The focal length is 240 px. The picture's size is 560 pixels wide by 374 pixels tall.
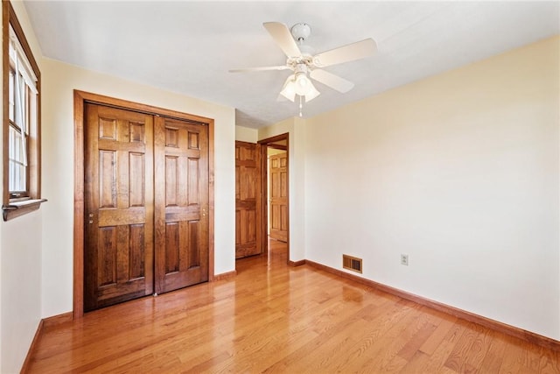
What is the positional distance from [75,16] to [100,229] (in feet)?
5.92

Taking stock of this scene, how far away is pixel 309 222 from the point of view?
390 centimetres

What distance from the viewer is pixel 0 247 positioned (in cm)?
121

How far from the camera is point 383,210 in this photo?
2.89 meters

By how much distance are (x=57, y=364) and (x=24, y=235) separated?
91 cm

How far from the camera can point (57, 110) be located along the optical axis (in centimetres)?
216

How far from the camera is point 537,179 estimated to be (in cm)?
189

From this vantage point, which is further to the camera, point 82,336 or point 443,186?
point 443,186

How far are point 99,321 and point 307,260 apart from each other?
2.68 meters

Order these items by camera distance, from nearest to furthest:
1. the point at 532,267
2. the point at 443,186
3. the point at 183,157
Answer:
the point at 532,267 → the point at 443,186 → the point at 183,157

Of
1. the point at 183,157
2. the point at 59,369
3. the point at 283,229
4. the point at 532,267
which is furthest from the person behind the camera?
the point at 283,229

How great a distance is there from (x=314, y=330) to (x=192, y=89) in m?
2.73

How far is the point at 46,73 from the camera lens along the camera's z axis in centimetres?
210

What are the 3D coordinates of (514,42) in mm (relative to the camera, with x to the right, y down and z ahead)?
(1823, -1124, 1891)

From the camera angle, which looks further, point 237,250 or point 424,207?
point 237,250

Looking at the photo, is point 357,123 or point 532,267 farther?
point 357,123

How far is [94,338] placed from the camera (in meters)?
1.95

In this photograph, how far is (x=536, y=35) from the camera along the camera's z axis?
1.81 metres

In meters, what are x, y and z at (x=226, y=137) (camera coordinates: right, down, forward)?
(-0.72, -0.66, 3.25)

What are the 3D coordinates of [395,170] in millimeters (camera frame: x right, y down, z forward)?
(1317, -190, 2779)

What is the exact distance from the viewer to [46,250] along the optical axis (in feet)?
6.91

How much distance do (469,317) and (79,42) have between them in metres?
4.02

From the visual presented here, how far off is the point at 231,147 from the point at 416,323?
2.81 metres
